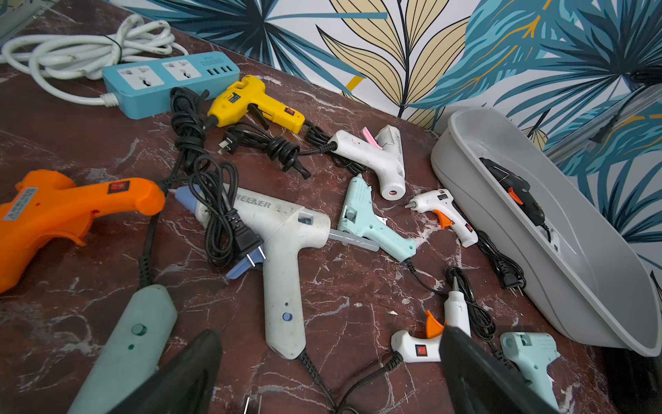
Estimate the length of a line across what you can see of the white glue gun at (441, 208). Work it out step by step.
True span ≈ 12.0 cm
Opposite edges: (420, 194), (475, 231)
Apparent span = √((475 - 420)² + (231 - 194)²) = 66 px
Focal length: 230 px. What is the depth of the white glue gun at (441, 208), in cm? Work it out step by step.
Depth = focal length × true span / apparent span = 230 × 12.0 / 66 = 41.8 cm
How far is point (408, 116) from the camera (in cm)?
59.6
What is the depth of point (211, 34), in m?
0.424
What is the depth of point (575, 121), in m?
0.649
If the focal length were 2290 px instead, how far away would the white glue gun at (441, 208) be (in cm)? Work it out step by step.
Depth = focal length × true span / apparent span = 2290 × 12.0 / 66 = 416.4 cm
